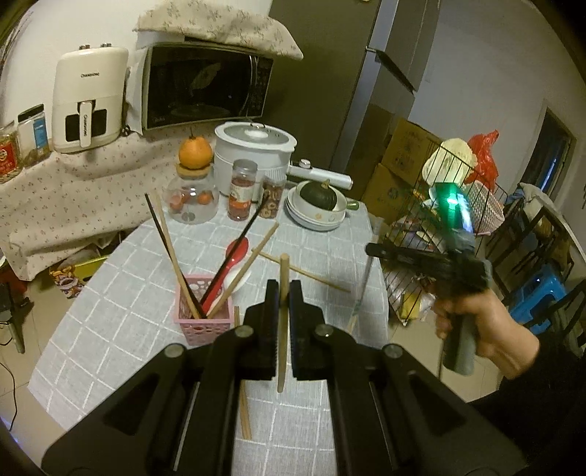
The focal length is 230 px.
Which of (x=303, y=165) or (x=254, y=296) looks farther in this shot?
(x=303, y=165)

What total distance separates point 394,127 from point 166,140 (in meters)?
1.14

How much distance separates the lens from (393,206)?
1.19 metres

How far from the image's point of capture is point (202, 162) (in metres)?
0.46

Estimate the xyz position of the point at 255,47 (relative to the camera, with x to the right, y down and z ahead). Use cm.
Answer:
(-8.9, -57.7, 53.1)

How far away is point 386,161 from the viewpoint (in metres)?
1.13

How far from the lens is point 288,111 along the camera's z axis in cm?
89.5

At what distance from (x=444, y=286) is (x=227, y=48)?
74.8 centimetres

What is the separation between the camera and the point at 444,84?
1.89 metres

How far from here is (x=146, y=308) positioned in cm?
32.5

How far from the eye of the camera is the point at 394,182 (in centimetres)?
113.0

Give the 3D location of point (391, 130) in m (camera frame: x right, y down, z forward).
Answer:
(0.607, -0.559, 1.068)

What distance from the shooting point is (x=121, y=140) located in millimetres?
491

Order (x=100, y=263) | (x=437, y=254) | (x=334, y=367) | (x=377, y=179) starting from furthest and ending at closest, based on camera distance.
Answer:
(x=377, y=179), (x=100, y=263), (x=437, y=254), (x=334, y=367)

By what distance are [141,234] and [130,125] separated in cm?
36.8

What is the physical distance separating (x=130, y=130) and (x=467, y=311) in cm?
84.5

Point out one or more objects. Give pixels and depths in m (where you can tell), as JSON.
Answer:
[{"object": "microwave", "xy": [205, 88], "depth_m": 0.538}, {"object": "pink basket", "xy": [203, 315]}, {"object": "red spoon", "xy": [227, 267], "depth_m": 0.299}, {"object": "green squash", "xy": [318, 202], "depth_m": 0.562}, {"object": "wooden chopstick", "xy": [283, 322]}, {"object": "white cooker", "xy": [253, 150], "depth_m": 0.522}]

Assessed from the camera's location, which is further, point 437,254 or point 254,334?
point 437,254
